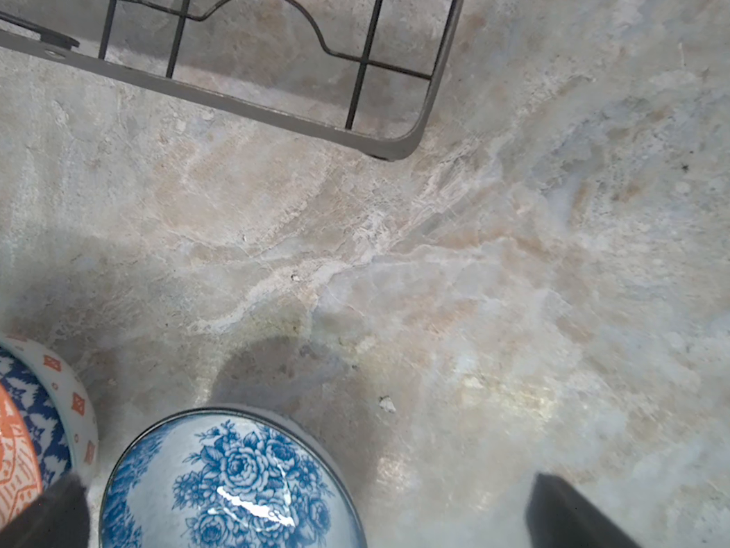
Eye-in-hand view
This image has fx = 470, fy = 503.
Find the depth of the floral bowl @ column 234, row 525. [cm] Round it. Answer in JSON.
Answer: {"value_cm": 24}
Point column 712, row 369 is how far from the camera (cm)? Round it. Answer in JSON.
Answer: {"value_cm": 23}
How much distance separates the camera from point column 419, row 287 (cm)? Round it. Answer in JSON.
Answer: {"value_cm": 23}
